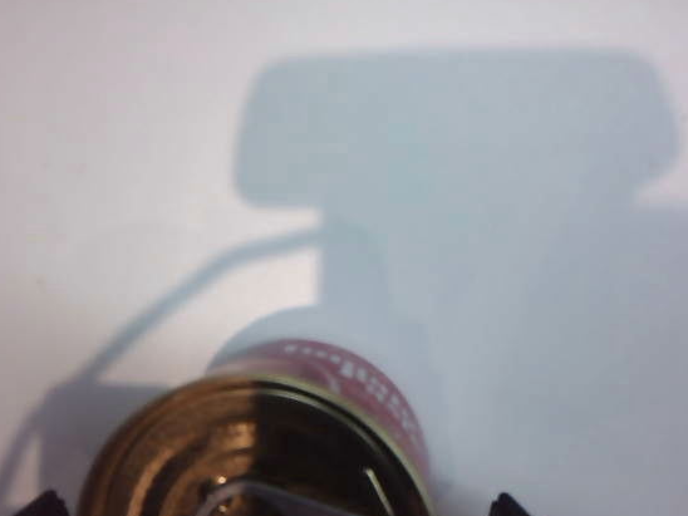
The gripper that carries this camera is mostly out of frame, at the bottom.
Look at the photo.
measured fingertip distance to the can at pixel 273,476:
0.7 in.
